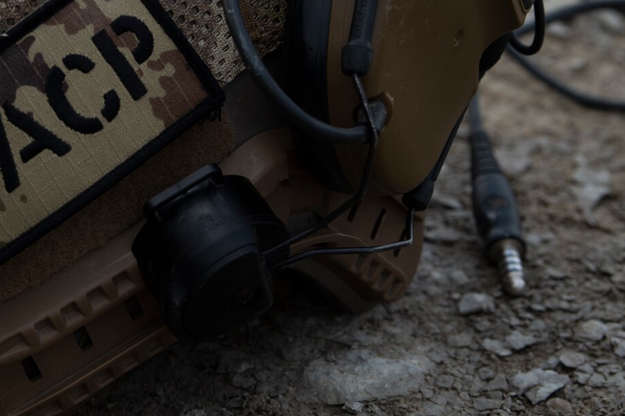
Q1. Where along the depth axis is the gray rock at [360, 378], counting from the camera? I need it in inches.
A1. The gray rock at [360, 378] sits about 22.0in away.

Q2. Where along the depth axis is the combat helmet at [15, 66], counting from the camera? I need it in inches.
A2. The combat helmet at [15, 66] sits about 19.1in away.

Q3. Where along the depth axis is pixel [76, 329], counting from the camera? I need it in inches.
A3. Pixel [76, 329] sits about 19.9in away.

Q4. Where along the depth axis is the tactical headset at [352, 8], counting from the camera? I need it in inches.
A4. The tactical headset at [352, 8] sits about 19.1in away.

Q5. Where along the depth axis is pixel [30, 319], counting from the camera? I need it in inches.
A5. Pixel [30, 319] sits about 19.6in away.

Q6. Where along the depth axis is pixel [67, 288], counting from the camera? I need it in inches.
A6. Pixel [67, 288] sits about 19.6in away.

